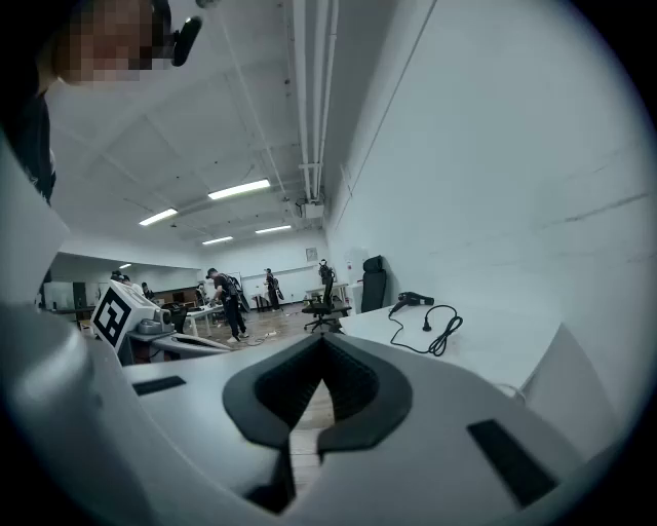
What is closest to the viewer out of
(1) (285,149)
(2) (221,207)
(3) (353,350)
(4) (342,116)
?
(3) (353,350)

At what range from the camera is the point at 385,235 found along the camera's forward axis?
144.5 cm

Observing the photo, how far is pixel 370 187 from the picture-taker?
155.8cm

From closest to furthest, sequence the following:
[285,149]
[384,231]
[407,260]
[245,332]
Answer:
[407,260] < [384,231] < [285,149] < [245,332]

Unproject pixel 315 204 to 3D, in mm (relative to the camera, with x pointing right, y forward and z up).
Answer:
(-301, 4104, 1510)

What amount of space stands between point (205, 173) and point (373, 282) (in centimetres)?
402.7

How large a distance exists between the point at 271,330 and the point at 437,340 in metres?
3.532

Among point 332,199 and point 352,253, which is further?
point 332,199

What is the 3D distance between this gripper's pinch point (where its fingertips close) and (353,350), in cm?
3.3

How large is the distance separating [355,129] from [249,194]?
312.2 cm

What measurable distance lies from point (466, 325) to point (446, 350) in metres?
0.210

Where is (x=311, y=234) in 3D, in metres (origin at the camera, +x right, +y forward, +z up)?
(-0.522, 5.301, 0.879)

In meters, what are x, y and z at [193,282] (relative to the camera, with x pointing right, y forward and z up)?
(-5.165, 4.924, -0.848)

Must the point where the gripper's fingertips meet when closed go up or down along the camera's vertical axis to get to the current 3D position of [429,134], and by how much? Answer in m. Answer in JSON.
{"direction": "up", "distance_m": 0.739}

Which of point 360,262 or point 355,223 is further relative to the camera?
point 355,223

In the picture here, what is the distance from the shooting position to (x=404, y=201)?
1.028 metres

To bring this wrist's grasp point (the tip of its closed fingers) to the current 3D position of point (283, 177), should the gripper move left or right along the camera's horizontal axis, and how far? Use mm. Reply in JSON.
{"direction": "left", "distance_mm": 1045}

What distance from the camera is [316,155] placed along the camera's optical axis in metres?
2.042

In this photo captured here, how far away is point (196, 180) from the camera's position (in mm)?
2783

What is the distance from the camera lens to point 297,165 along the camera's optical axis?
127.07 inches

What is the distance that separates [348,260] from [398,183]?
124.9 cm

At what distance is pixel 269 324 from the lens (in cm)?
373.3

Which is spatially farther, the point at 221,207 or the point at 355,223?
the point at 221,207

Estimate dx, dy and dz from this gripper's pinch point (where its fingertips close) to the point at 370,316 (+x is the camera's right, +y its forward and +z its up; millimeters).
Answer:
(274, 799, -296)

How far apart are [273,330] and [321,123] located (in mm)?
3820

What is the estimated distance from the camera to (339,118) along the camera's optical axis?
1821mm

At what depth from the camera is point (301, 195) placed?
13.386ft
